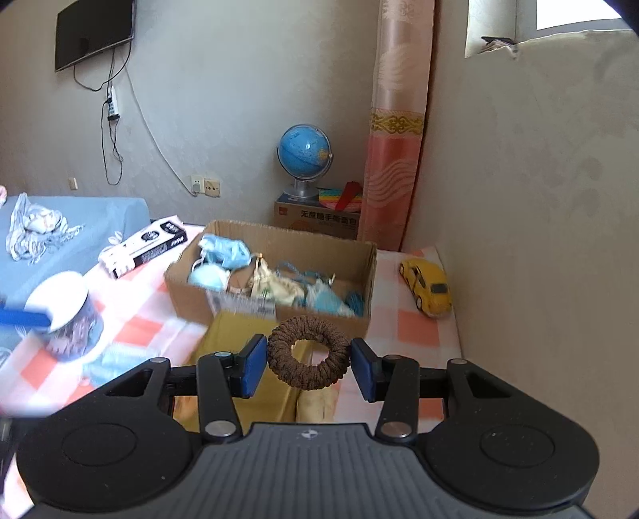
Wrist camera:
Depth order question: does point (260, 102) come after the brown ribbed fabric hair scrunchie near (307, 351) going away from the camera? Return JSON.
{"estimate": true}
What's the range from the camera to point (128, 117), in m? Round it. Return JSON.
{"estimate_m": 1.20}
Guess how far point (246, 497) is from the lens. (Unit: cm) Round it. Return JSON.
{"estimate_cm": 4}
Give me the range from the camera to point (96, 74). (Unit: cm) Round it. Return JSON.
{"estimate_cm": 105}
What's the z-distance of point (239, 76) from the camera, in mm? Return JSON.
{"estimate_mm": 1044}
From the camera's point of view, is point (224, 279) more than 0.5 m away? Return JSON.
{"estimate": false}
